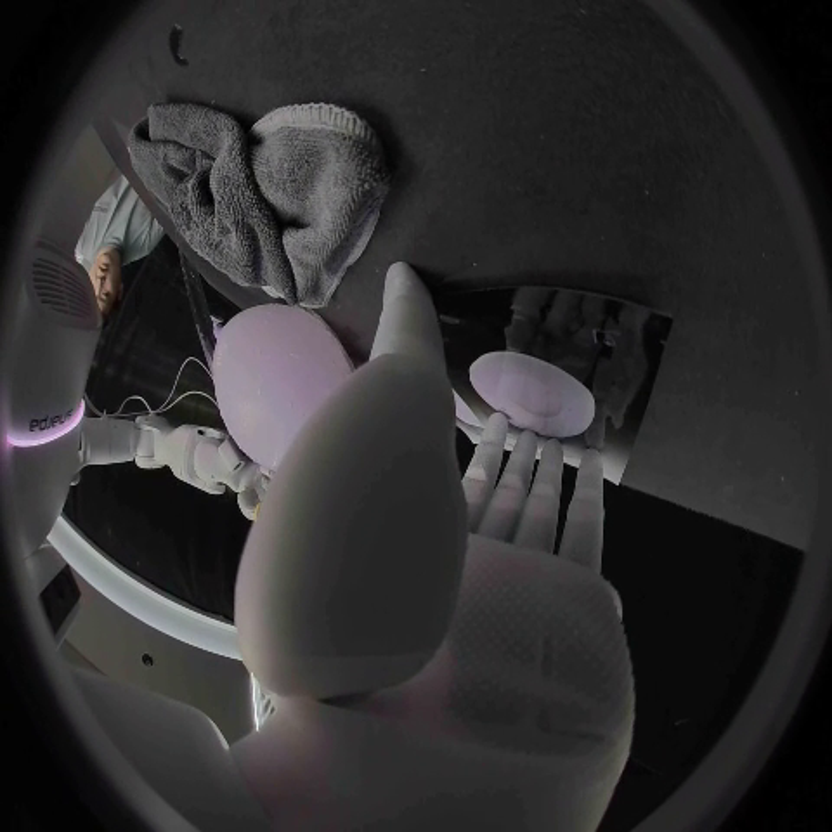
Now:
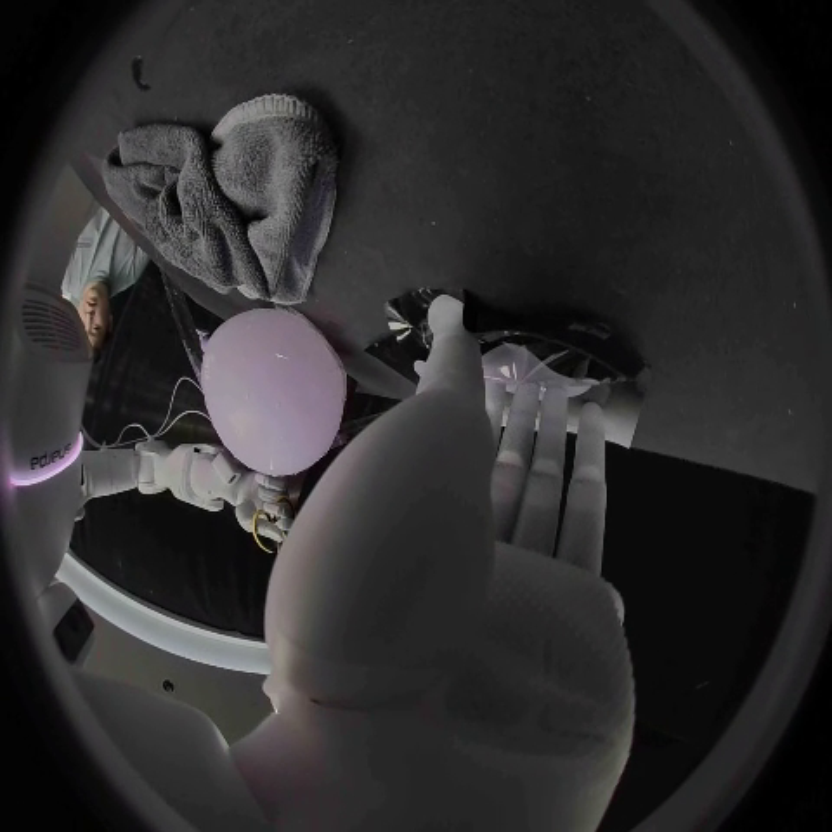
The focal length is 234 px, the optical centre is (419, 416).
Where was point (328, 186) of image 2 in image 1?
[374, 209]
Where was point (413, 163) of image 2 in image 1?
[464, 207]
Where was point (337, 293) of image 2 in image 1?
[360, 305]
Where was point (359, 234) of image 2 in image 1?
[395, 257]
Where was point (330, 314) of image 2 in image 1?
[349, 322]
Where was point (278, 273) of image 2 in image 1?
[309, 281]
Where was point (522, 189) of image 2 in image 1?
[565, 255]
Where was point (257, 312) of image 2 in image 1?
[274, 308]
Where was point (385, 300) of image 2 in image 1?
hidden
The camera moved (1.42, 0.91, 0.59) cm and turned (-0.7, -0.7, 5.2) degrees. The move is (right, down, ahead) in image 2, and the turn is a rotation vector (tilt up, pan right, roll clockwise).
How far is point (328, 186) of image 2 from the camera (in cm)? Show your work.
Same point in image 1: (374, 209)
Lens distortion: too large to triangulate
Estimated depth ~ 7.6 cm
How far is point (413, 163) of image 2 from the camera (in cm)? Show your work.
Same point in image 1: (464, 207)
Lens distortion: too large to triangulate
Estimated depth ~ 6.8 cm
